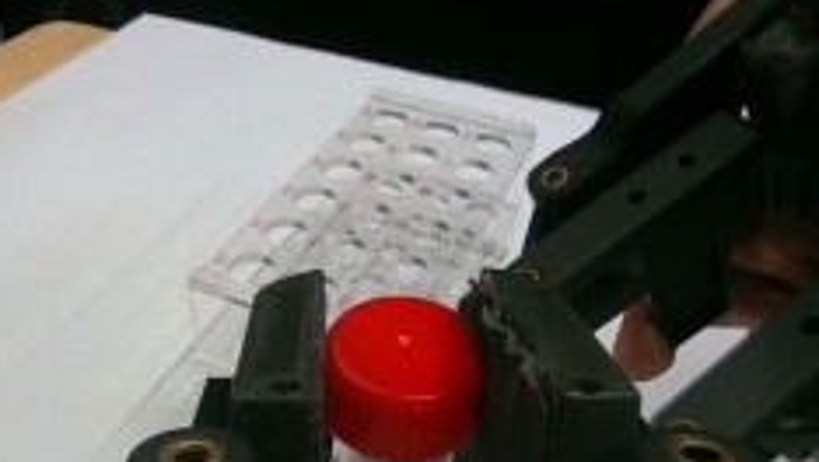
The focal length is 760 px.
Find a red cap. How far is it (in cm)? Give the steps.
Location: (404, 383)
Opposite edges: (402, 299), (402, 460)
Span in the image = 460 − 299 = 161 px
Real span ≈ 2.0 cm
Distance = focal length × real span / span in the image = 760 × 2.0 / 161 = 9.4 cm
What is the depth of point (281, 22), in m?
1.16
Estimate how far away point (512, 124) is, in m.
0.33
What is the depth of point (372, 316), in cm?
9.3
